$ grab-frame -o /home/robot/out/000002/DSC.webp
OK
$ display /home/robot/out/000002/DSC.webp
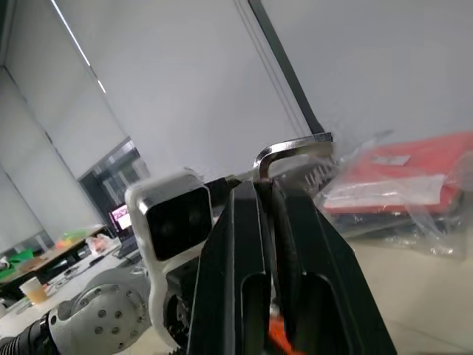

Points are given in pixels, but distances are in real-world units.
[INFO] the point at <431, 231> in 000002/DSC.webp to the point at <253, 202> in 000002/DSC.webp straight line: 13.5in
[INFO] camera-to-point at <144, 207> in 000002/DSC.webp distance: 6.3in
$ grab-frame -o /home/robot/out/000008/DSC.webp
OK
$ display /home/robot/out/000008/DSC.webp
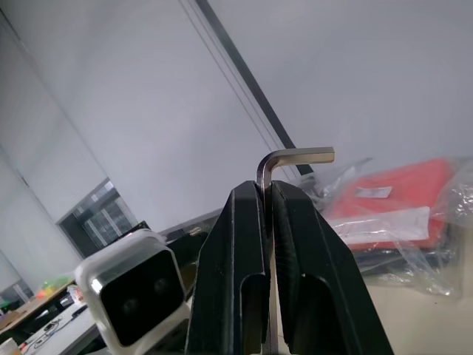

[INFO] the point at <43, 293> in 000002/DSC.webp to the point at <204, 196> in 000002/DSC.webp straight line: 58.6in
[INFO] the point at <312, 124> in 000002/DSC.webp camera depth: 41.9in
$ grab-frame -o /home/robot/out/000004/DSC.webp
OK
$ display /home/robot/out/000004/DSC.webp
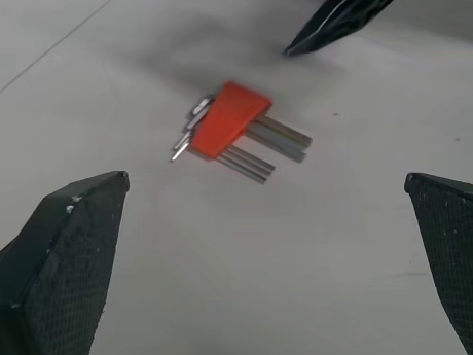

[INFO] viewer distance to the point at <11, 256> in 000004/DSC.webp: 2.4in
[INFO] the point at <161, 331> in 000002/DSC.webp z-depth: 7.1in
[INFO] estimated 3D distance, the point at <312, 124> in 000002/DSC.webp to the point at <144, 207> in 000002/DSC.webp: 38.8in
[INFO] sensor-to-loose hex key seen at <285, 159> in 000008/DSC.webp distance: 4.0in
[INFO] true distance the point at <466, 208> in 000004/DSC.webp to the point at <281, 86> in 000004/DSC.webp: 7.0in
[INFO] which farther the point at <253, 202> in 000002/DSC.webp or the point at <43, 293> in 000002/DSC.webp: the point at <43, 293> in 000002/DSC.webp
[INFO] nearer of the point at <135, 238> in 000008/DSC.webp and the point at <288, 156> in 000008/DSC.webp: the point at <288, 156> in 000008/DSC.webp
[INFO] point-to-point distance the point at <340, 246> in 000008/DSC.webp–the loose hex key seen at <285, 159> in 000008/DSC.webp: 1.7in
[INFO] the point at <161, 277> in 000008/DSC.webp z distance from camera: 5.8in
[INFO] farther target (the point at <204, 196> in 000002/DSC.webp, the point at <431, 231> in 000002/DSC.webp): the point at <431, 231> in 000002/DSC.webp
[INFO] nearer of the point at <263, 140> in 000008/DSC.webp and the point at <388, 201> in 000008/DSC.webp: the point at <388, 201> in 000008/DSC.webp
